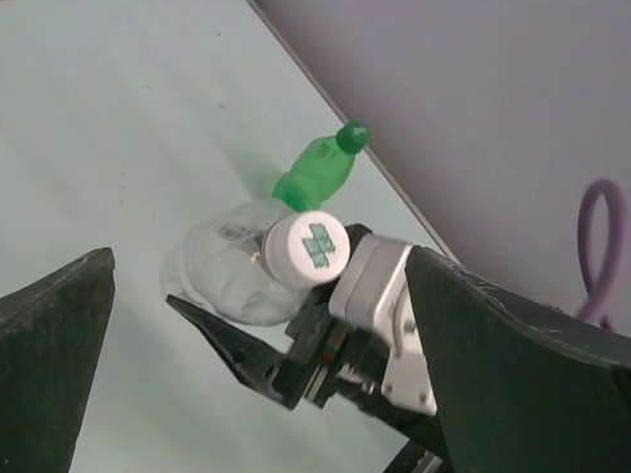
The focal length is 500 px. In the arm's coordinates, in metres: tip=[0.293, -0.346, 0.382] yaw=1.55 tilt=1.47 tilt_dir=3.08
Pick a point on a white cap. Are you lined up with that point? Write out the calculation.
White cap: pixel (305, 251)
Going straight down, the gripper lands at: (93, 439)
Offset right in the image ≈ 0.033 m
Offset up in the image ≈ 0.027 m
Image right, in the arm's axes = (cos(yaw), sin(yaw)) = (cos(1.55), sin(1.55)) = (0.021, 1.000)
Image up, in the arm's axes = (-sin(yaw), cos(yaw)) = (-1.000, 0.021)
Move = offset right × image right + offset up × image up = 0.033 × (0.021, 1.000) + 0.027 × (-1.000, 0.021) = (-0.026, 0.034) m
New position = tip + move = (0.293, -0.346) + (-0.026, 0.034) = (0.267, -0.312) m
Distance to move = √((-0.026)² + 0.034²) = 0.043 m
Lined up (within 0.02 m)? 0.043 ≥ 0.02, so no
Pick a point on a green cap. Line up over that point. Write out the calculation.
Green cap: pixel (354, 136)
Going straight down, the gripper lands at: (93, 439)
Offset right in the image ≈ 0.189 m
Offset up in the image ≈ 0.275 m
Image right, in the arm's axes = (cos(yaw), sin(yaw)) = (cos(1.55), sin(1.55)) = (0.021, 1.000)
Image up, in the arm's axes = (-sin(yaw), cos(yaw)) = (-1.000, 0.021)
Move = offset right × image right + offset up × image up = 0.189 × (0.021, 1.000) + 0.275 × (-1.000, 0.021) = (-0.271, 0.195) m
New position = tip + move = (0.293, -0.346) + (-0.271, 0.195) = (0.022, -0.151) m
Distance to move = √((-0.271)² + 0.195²) = 0.334 m
Lined up to begin with (within 0.02 m)? 0.334 ≥ 0.02, so no
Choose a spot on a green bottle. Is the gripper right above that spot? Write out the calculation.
Green bottle: pixel (317, 174)
Going straight down, the gripper lands at: (93, 439)
Offset right in the image ≈ 0.183 m
Offset up in the image ≈ 0.272 m
Image right, in the arm's axes = (cos(yaw), sin(yaw)) = (cos(1.55), sin(1.55)) = (0.021, 1.000)
Image up, in the arm's axes = (-sin(yaw), cos(yaw)) = (-1.000, 0.021)
Move = offset right × image right + offset up × image up = 0.183 × (0.021, 1.000) + 0.272 × (-1.000, 0.021) = (-0.268, 0.189) m
New position = tip + move = (0.293, -0.346) + (-0.268, 0.189) = (0.025, -0.157) m
Distance to move = √((-0.268)² + 0.189²) = 0.328 m
Lined up (within 0.02 m)? 0.328 ≥ 0.02, so no
